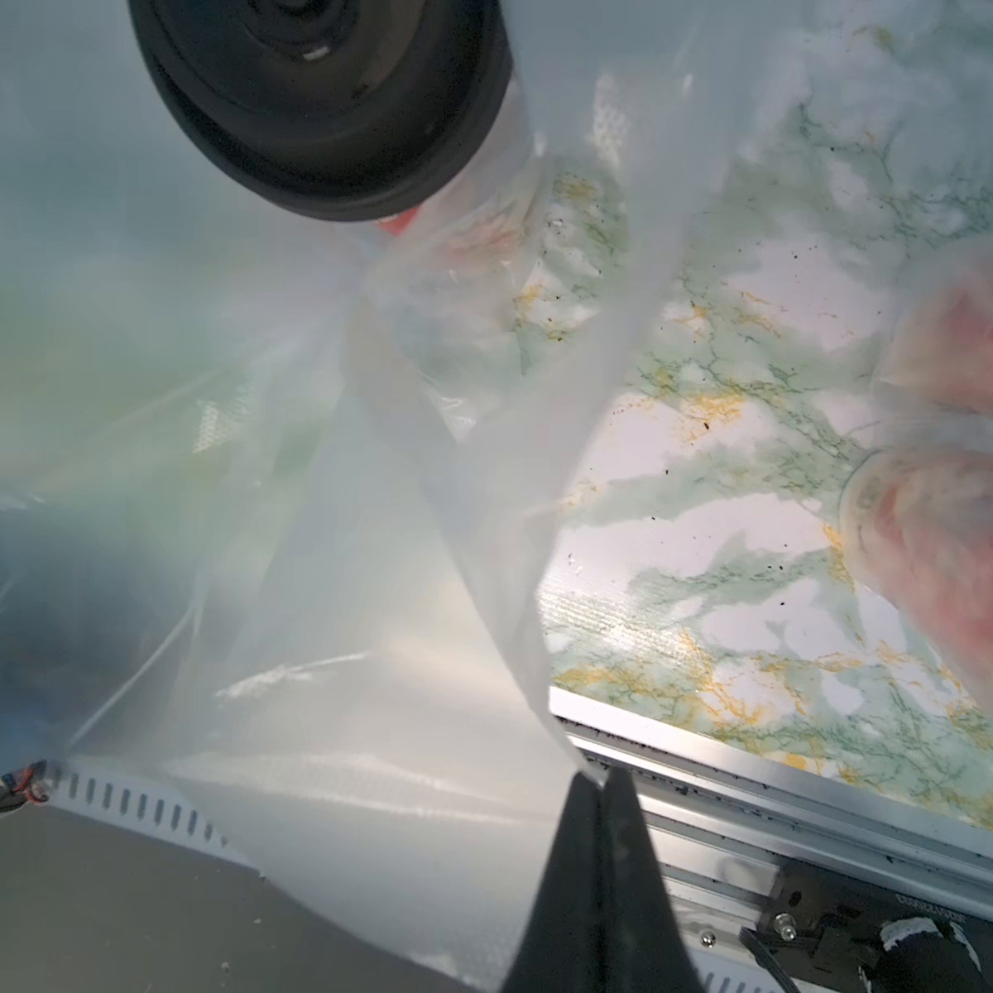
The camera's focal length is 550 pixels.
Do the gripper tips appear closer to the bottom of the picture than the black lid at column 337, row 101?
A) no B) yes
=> B)
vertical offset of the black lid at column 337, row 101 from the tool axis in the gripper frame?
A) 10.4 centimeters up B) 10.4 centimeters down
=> A)
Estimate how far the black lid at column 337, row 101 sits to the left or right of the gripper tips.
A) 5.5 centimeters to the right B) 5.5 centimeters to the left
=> B)
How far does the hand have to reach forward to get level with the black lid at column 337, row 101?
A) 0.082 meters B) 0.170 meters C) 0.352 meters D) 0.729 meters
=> A)
